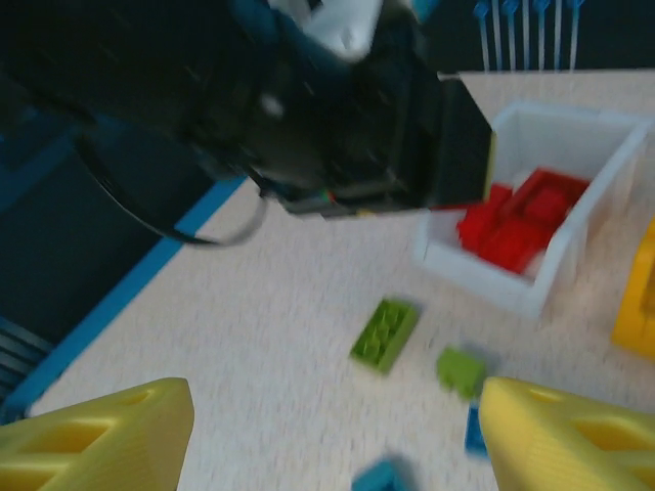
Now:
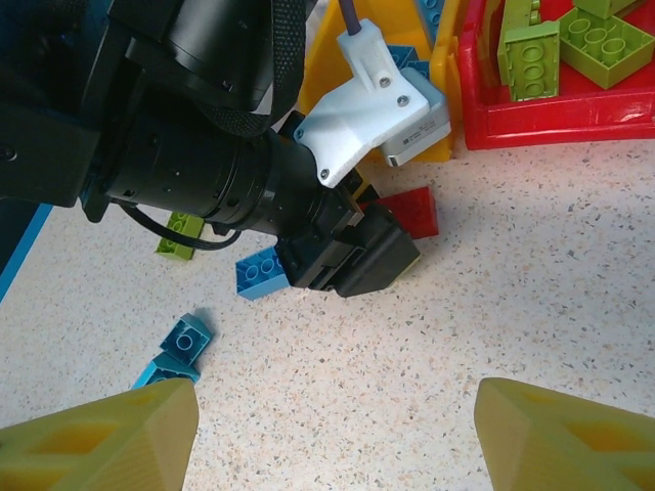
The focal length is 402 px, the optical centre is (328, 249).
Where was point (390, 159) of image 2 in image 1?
moved
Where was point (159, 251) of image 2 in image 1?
[351, 354]
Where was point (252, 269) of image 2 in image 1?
hidden
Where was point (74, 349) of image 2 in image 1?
[203, 420]
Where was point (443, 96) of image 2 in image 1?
moved
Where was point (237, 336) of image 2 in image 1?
out of view
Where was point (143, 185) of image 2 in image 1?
moved
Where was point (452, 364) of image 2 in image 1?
out of view
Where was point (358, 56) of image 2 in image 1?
moved
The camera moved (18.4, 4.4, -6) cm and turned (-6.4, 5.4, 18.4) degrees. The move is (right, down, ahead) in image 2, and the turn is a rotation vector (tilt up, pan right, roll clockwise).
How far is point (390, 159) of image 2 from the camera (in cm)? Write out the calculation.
In image 1: it moved, so can't triangulate
Depth ≈ 23.2 cm
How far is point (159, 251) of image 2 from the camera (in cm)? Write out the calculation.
In image 1: (351, 354)
Lens distortion: small
With the camera's turn undone = (351, 354) rotated by (6.4, -5.4, -18.4) degrees = (338, 301)
Disparity in x = 338 - 159 = 179 px
Pixels from centre = 338 - 328 = 10 px
Depth = (focal length × move right - pixels from centre × move ahead) / disparity = (402 × 18.4 - 10 × (-6)) / 179 = (7396.8 - (-60)) / 179 = 7456.8 / 179 = 41.7 cm
